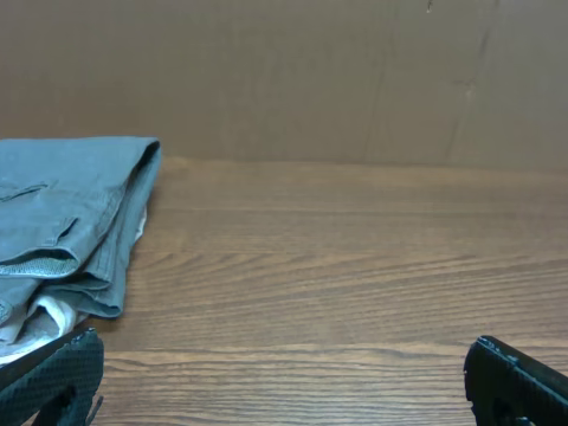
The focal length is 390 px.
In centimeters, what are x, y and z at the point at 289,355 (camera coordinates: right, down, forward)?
(0.4, 11.0, 29.5)

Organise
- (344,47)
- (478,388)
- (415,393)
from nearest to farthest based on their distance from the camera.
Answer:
(478,388) < (415,393) < (344,47)

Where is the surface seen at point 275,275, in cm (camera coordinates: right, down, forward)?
(-0.9, 6.1, 37.5)

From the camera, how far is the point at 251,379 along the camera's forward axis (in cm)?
27.5

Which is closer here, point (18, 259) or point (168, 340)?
point (18, 259)

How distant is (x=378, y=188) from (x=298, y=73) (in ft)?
0.656

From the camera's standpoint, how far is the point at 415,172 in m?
0.622

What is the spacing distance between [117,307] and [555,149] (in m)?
0.722

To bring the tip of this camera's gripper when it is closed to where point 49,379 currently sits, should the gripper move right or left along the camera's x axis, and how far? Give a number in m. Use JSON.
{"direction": "left", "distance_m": 0.046}

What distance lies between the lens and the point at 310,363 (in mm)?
290

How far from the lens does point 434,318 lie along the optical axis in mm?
341

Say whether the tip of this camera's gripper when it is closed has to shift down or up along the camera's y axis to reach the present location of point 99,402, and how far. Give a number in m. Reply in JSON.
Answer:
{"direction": "down", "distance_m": 0.090}

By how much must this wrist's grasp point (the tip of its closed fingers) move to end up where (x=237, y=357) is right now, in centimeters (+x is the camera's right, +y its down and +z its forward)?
(-3.5, 7.5, 19.5)

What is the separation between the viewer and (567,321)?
13.81 inches

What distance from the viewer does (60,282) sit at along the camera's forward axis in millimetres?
262

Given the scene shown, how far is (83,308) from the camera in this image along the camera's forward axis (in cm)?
27.9

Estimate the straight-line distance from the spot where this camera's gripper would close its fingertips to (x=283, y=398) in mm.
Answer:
193

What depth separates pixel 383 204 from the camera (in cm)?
52.1

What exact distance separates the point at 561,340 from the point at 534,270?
103mm

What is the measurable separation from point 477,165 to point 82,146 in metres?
0.604

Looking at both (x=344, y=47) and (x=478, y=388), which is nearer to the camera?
(x=478, y=388)

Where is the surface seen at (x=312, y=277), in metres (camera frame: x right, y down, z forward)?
(0.028, 0.063, 0.376)

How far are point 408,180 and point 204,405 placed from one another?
45.4 centimetres

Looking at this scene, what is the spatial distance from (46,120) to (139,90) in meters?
0.142

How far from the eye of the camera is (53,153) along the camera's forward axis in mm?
380

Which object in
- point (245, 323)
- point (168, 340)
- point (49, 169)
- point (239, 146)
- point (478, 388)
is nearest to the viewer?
point (478, 388)

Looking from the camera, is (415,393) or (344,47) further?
(344,47)
